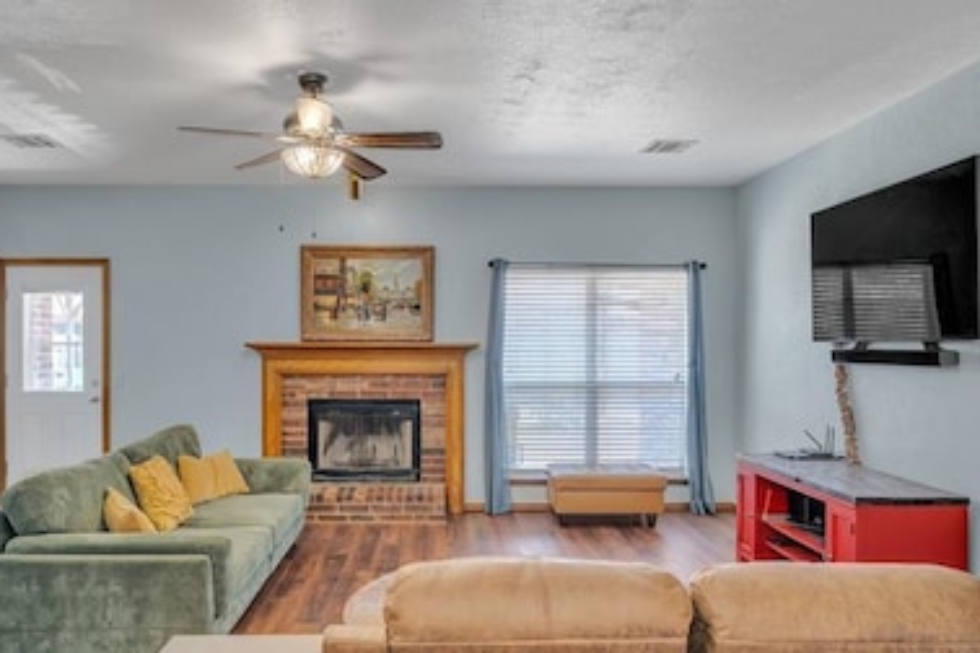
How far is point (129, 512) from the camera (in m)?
3.79
